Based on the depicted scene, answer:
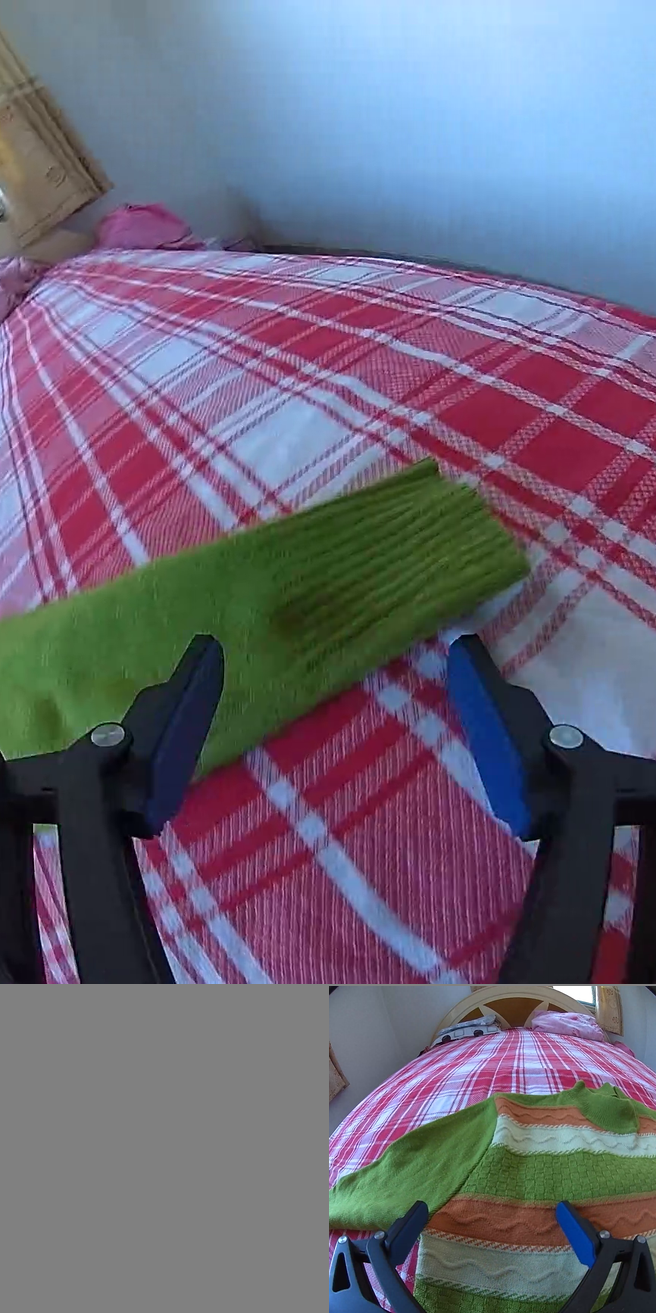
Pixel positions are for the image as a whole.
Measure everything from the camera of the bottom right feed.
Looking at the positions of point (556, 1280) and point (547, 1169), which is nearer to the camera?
point (556, 1280)

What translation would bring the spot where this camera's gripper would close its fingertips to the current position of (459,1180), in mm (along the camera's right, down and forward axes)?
(-27, -15, 1)

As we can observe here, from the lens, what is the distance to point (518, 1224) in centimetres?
10.0

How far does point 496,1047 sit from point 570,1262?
0.657 meters

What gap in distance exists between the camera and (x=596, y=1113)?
0.526 feet

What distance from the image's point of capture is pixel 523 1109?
186 millimetres

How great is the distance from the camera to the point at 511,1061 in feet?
1.153

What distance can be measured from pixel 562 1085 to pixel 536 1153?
0.171 meters

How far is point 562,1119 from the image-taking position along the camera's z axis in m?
0.169

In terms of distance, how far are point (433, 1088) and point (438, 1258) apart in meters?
0.309

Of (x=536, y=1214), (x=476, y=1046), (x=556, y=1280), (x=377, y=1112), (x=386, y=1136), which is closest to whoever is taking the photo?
(x=556, y=1280)

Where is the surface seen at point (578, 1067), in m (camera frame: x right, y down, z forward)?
(0.208, -0.201, 0.292)

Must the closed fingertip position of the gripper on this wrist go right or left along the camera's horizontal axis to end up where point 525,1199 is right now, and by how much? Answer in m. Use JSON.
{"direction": "right", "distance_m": 0.027}

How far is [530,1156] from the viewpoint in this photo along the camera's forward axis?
0.458 ft

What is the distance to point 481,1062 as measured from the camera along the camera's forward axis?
0.373 meters

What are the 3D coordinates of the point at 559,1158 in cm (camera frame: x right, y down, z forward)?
(6.1, 0.7, 13.2)

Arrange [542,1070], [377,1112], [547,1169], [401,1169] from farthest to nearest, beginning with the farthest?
[377,1112]
[542,1070]
[401,1169]
[547,1169]

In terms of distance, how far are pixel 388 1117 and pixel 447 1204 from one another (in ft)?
0.865

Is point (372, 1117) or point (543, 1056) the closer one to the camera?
point (372, 1117)

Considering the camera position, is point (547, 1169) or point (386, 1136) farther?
point (386, 1136)

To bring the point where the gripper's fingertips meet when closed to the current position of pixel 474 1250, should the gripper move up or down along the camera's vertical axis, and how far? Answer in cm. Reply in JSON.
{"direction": "down", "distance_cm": 2.8}

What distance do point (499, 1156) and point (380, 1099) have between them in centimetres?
46.0

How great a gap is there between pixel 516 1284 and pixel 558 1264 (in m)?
0.031

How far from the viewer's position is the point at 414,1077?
42.2cm

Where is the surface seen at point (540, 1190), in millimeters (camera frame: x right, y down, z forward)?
(37, 32, 114)

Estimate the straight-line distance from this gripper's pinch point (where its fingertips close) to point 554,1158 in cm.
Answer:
6.7

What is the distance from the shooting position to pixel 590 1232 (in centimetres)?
6.2
